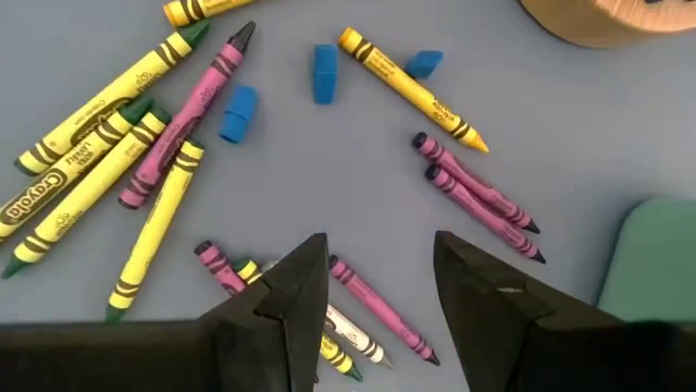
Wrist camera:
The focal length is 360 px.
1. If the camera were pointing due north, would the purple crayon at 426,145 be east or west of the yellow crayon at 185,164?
East.
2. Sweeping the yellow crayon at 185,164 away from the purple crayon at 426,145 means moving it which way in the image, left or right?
Left.
